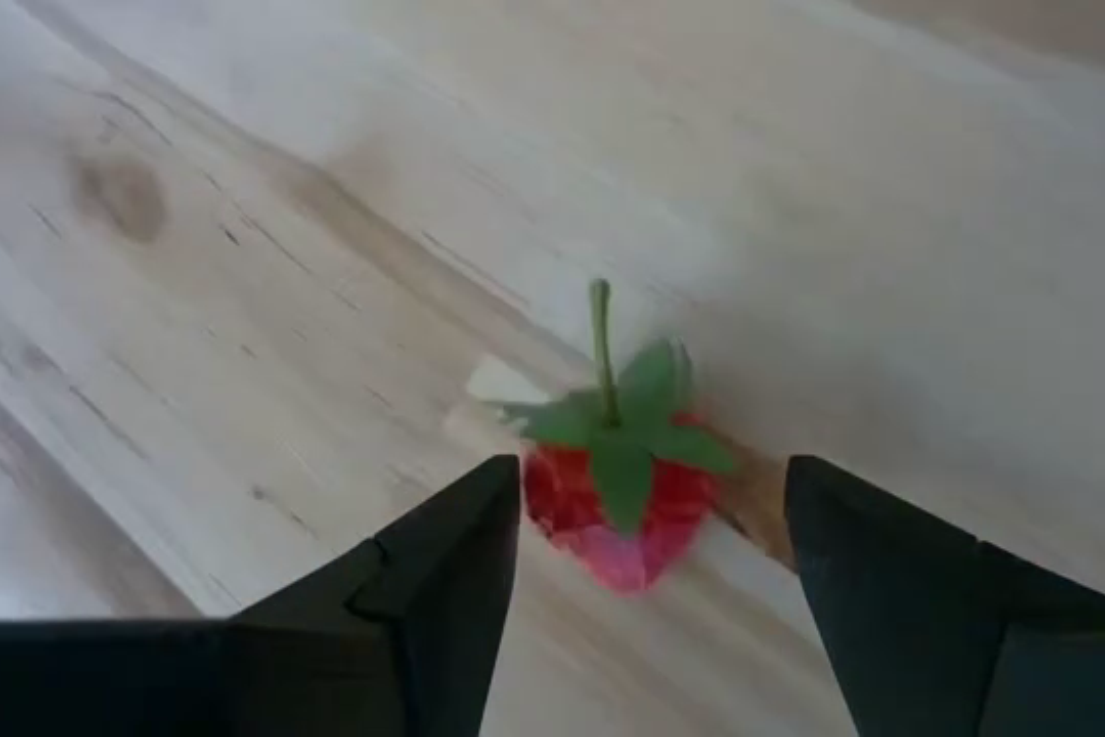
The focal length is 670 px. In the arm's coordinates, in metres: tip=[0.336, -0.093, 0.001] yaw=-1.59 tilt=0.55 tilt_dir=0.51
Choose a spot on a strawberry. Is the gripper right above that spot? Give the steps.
Strawberry: pixel (621, 492)
Going straight down, the gripper lands at: (677, 488)
Offset right in the picture ≈ -0.009 m
Offset up in the picture ≈ -0.001 m
Picture right, in the arm's axes = (cos(yaw), sin(yaw)) = (cos(-1.59), sin(-1.59)) = (-0.019, -1.000)
Picture up, in the arm's axes = (-sin(yaw), cos(yaw)) = (1.000, -0.019)
Move = offset right × picture right + offset up × picture up = -0.009 × (-0.019, -1.000) + (-0.001) × (1.000, -0.019) = (-0.001, 0.009) m
New position = tip + move = (0.336, -0.093) + (-0.001, 0.009) = (0.335, -0.084) m
Length of the move = √((-0.001)² + 0.009²) = 0.009 m
Lined up (within 0.02 m)? 0.009 < 0.02, so yes
